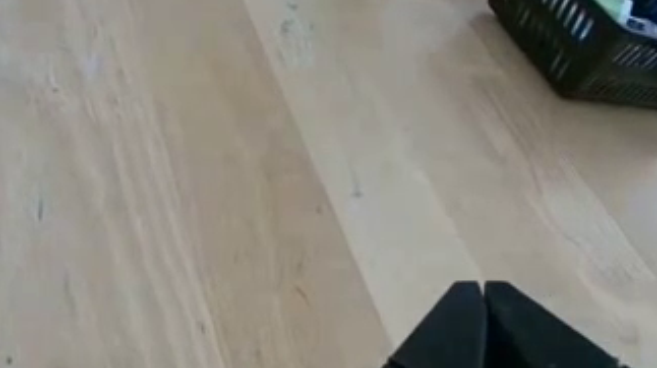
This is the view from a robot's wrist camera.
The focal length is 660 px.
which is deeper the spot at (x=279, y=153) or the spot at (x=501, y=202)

The spot at (x=501, y=202)

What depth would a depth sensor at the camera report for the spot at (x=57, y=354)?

6 in

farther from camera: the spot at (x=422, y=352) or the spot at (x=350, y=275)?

The spot at (x=350, y=275)

